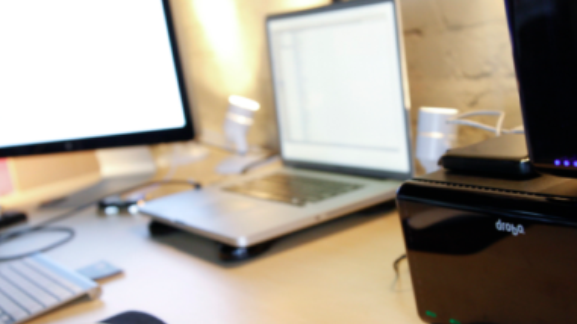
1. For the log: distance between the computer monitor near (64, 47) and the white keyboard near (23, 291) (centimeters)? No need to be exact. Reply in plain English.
Straight-line distance, the computer monitor near (64, 47) to the white keyboard near (23, 291): 57 cm.
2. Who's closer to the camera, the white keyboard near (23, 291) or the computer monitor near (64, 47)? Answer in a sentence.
From the camera's viewpoint, the closer of the white keyboard near (23, 291) and the computer monitor near (64, 47) is the white keyboard.
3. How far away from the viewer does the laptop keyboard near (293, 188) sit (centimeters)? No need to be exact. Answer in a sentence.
The laptop keyboard near (293, 188) is at a depth of 157 cm.
